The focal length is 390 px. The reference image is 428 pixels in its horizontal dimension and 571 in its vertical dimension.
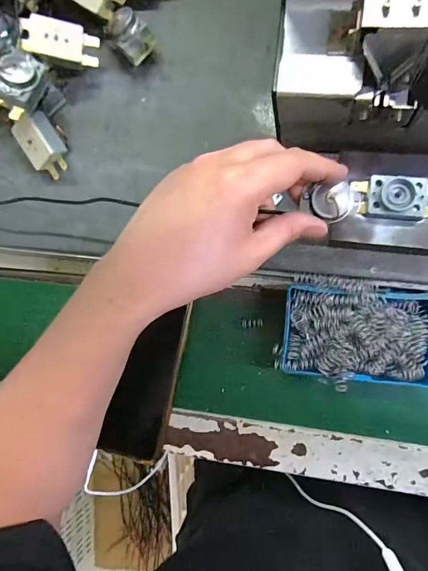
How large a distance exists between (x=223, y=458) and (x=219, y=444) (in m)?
0.012

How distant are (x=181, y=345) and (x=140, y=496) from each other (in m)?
0.885

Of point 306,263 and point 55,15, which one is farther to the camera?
point 55,15

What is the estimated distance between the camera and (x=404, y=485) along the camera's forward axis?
0.302 metres

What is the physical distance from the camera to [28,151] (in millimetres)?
331

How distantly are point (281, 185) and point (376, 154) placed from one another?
0.109 metres

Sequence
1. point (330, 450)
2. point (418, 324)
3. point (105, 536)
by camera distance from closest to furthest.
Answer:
point (418, 324) → point (330, 450) → point (105, 536)

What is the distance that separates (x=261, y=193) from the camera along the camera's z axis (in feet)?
0.665

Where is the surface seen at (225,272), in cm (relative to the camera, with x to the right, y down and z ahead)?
(0.7, -0.7, 22.1)

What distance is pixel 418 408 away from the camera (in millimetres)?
311

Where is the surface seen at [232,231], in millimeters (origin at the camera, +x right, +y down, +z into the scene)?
(11, -28, 207)

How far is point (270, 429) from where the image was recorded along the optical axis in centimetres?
32.8

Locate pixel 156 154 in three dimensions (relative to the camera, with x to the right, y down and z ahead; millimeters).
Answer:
(-48, -110, 334)

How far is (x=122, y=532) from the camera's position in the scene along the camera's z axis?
1.025 m

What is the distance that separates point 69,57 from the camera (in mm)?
320

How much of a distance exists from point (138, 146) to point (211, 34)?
11.1 cm

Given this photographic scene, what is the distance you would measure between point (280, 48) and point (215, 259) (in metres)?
0.135

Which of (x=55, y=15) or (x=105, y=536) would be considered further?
(x=105, y=536)

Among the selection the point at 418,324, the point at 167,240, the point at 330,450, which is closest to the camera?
the point at 167,240

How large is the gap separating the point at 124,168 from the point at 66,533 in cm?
101.4

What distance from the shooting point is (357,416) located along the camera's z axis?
0.317m

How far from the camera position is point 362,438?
1.028 feet

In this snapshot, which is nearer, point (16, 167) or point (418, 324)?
point (418, 324)
